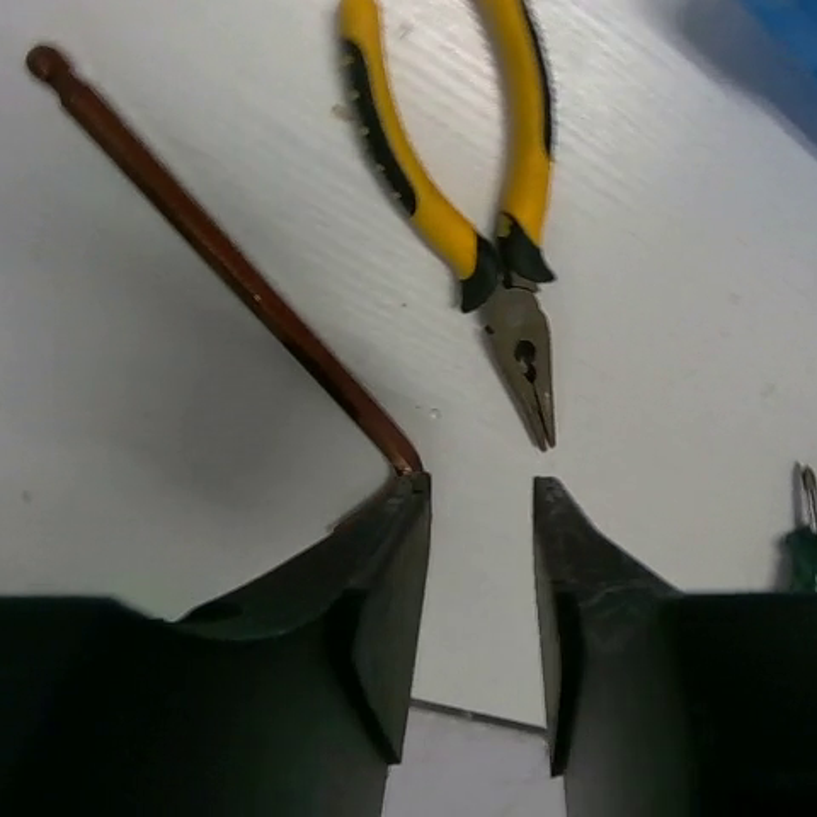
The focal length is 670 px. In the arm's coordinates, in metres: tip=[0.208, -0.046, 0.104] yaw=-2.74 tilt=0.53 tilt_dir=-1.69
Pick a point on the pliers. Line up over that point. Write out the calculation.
Pliers: pixel (501, 271)
Where the gripper would land: (413, 347)
Error right in the image ≈ 0.030 m
Error up in the image ≈ 0.027 m
Image right, in the arm's axes = (cos(yaw), sin(yaw)) = (cos(-2.74), sin(-2.74)) = (-0.920, -0.391)
Image up, in the arm's axes = (-sin(yaw), cos(yaw)) = (0.391, -0.920)
Move = error right * image right + error up * image up = 0.030 * (-0.920, -0.391) + 0.027 * (0.391, -0.920) = (-0.017, -0.037) m
Target = tip + move = (0.208, -0.046) + (-0.017, -0.037) = (0.191, -0.083) m
Distance to move = sqrt((-0.017)^2 + (-0.037)^2) = 0.041 m
Lined up to begin with (within 0.02 m)? 0.041 >= 0.02, so no
